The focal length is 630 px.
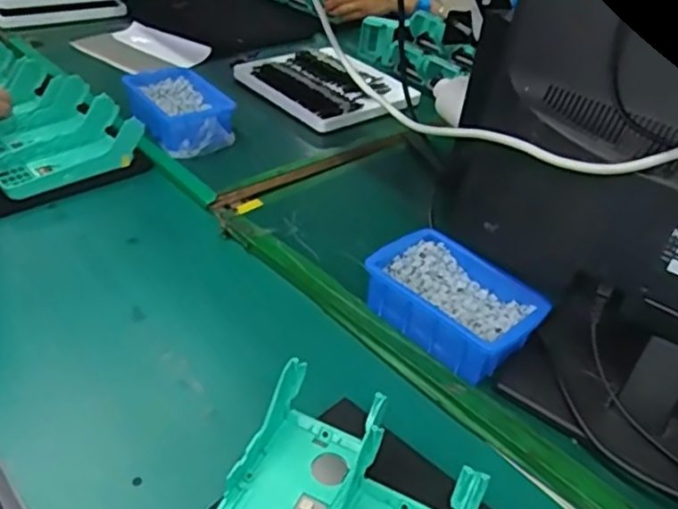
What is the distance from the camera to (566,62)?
0.497m

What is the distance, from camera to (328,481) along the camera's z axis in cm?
45.4

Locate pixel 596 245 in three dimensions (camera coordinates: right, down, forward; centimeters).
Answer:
(20.3, -0.7, 49.9)

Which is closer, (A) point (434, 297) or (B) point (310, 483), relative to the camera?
(B) point (310, 483)

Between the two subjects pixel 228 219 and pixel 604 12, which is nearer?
pixel 604 12

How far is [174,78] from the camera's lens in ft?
2.854

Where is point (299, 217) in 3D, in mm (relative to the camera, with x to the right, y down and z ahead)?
(-47, -43, 741)

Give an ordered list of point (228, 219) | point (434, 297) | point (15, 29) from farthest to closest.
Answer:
point (15, 29) > point (228, 219) > point (434, 297)

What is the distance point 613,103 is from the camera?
479 mm

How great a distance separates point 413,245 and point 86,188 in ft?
1.311

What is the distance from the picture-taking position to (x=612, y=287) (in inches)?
19.84

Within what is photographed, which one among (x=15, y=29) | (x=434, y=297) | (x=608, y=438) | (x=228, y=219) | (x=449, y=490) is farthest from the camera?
(x=15, y=29)

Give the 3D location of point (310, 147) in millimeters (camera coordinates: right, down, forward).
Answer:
(-39, -148, 877)

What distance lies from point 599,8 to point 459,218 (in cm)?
21.9

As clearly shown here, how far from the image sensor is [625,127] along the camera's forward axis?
471 millimetres

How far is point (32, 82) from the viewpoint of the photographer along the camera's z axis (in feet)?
2.876

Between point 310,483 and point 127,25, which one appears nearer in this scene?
point 310,483

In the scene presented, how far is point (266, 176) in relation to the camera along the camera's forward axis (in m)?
0.775

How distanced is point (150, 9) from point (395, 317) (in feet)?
2.972

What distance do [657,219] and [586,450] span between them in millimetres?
185

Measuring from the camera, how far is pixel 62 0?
1097 millimetres

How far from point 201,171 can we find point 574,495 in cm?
57.2

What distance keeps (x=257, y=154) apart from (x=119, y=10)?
545 mm
